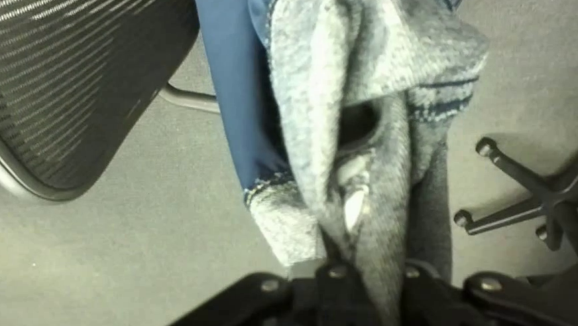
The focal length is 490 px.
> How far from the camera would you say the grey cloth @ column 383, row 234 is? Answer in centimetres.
13.5 cm
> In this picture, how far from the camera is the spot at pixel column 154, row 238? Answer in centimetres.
196.5 cm
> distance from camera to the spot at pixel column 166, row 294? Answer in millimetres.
2234 mm
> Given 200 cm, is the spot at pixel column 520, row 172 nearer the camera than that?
yes
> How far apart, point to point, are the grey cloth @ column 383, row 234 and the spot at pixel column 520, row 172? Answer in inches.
65.2 in
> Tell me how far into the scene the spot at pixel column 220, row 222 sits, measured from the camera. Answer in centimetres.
190.8 cm
